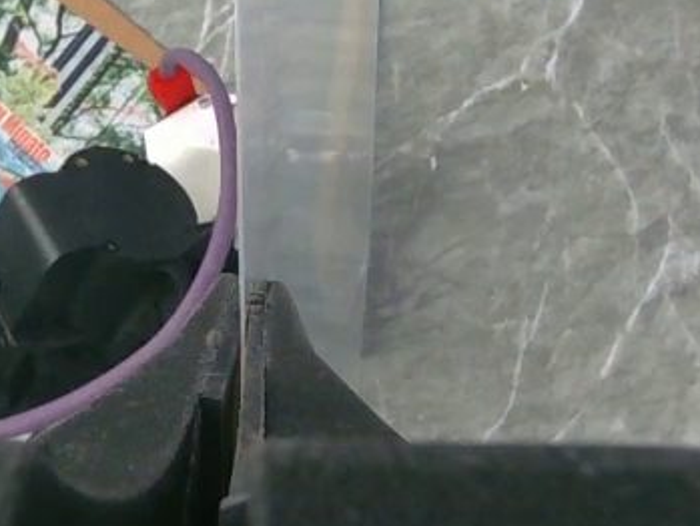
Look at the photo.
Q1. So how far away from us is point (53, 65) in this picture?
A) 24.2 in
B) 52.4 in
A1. A) 24.2 in

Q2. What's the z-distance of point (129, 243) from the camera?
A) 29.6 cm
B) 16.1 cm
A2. A) 29.6 cm

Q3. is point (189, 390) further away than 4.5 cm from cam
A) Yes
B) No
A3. A) Yes

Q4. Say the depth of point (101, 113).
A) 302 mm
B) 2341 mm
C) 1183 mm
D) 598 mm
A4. D) 598 mm

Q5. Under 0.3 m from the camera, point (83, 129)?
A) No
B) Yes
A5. A) No

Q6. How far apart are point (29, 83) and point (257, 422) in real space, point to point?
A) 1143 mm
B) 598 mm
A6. B) 598 mm

